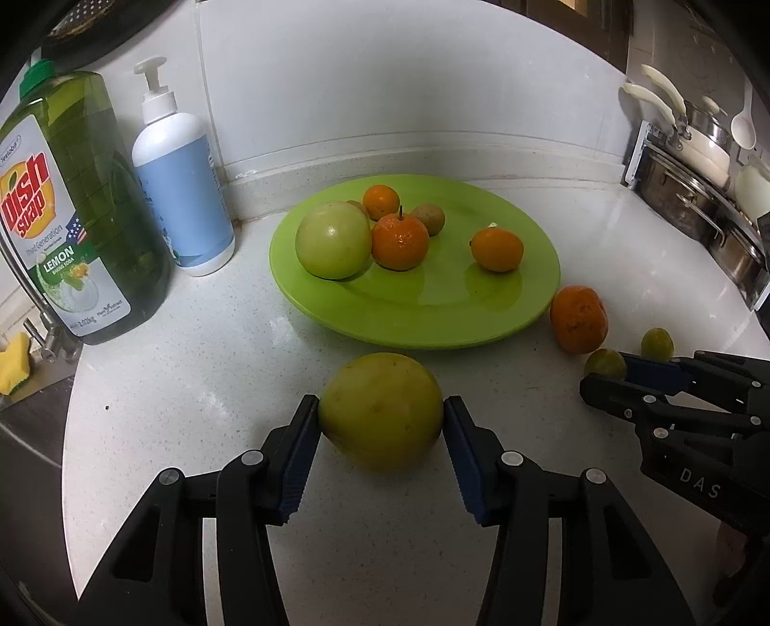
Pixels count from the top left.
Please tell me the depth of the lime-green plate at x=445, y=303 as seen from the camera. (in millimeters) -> It's roughly 183 mm from the lens.
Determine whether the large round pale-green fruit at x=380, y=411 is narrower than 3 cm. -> no
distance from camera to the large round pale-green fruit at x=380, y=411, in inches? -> The camera is 3.7 in from the large round pale-green fruit at x=380, y=411.
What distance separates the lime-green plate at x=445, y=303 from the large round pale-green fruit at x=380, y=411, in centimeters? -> That's roughly 10.6 cm.
